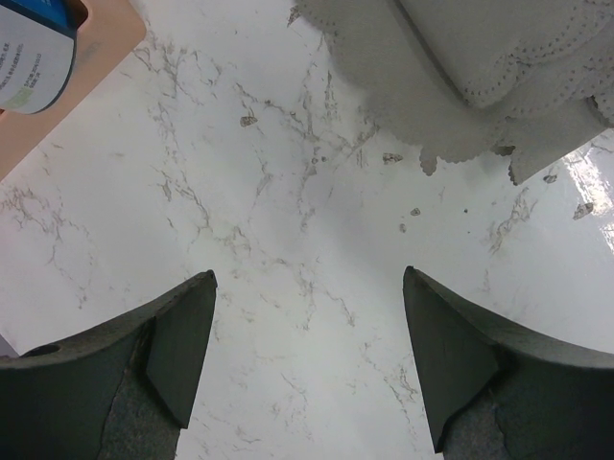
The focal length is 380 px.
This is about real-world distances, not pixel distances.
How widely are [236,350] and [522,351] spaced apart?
23.0 cm

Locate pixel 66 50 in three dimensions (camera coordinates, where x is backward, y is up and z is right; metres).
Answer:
(-0.173, 0.084, -0.115)

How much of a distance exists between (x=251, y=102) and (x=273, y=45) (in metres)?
0.032

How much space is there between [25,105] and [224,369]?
0.203 metres

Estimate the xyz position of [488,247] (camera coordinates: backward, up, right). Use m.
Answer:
(-0.211, -0.009, 0.100)

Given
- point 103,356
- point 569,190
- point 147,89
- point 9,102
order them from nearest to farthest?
point 103,356 < point 9,102 < point 569,190 < point 147,89

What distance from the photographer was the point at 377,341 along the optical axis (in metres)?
0.244

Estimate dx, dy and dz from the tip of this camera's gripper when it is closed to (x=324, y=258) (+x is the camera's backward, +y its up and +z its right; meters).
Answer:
(-0.084, 0.002, 0.010)

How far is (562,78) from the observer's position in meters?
0.168

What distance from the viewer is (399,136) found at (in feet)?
0.614

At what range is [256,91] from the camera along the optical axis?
0.211 metres

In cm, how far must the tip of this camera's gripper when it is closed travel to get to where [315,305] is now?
10.0

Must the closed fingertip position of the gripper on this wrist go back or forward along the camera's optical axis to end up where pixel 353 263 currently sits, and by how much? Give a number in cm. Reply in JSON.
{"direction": "forward", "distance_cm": 8.1}

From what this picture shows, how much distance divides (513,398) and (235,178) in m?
0.193

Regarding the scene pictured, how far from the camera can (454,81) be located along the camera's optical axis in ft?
0.581

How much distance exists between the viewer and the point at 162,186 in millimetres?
241

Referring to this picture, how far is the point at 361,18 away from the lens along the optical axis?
0.612ft

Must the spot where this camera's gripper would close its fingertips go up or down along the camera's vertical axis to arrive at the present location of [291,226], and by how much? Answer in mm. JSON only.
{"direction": "up", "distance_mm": 21}

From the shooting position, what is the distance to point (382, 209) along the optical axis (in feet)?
0.712

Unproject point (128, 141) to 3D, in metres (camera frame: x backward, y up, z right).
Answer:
(-0.237, 0.057, -0.117)

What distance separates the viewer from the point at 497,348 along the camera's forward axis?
73mm

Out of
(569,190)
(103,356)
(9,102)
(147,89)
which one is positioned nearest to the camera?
(103,356)

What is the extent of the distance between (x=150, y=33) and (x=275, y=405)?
0.855ft

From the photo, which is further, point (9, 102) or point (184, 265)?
point (184, 265)

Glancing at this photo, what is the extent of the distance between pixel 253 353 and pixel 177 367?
16.6cm

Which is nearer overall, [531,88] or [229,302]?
[531,88]
